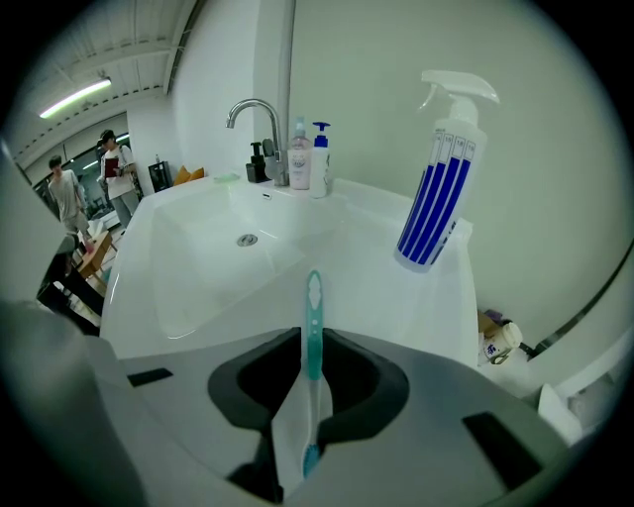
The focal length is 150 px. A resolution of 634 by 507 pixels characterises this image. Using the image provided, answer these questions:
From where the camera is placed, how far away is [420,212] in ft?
0.489

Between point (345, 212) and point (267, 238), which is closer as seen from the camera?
point (345, 212)

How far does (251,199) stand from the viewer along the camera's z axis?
1.627 feet

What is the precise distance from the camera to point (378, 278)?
169mm

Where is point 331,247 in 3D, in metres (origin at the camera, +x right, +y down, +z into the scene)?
(0.025, -0.011, 0.225)

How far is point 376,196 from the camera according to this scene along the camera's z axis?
314 mm

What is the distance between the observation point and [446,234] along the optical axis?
140 mm

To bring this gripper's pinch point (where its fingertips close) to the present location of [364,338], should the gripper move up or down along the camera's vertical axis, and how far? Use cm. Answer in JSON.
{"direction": "down", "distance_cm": 2.2}

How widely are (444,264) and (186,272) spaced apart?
554 mm

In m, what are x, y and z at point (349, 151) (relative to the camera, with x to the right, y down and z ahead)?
(0.131, -0.393, 0.494)

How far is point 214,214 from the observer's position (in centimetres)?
55.6

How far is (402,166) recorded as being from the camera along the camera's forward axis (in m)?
0.409

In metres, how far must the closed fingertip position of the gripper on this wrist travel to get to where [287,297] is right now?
0.050

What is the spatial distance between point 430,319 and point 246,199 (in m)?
0.607

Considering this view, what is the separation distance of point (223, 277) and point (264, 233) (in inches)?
8.01

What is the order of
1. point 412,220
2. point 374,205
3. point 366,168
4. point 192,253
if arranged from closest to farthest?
point 412,220, point 374,205, point 192,253, point 366,168

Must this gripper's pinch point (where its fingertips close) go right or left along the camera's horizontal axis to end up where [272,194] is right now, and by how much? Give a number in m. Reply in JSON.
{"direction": "left", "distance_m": 0.118}

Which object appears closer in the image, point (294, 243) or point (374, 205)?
point (374, 205)

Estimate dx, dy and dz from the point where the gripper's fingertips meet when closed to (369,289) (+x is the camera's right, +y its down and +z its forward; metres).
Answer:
(0.066, -0.014, 0.049)

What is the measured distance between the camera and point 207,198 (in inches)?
20.58

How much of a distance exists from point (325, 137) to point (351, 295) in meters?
0.336

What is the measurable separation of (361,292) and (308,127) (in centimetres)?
71.1

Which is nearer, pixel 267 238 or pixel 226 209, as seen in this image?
pixel 267 238

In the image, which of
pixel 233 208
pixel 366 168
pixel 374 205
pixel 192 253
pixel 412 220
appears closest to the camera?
pixel 412 220

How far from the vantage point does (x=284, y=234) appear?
1.402ft

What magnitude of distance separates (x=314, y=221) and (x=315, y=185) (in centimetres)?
8.6

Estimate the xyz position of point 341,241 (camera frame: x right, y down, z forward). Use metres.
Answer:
(0.043, -0.022, 0.241)
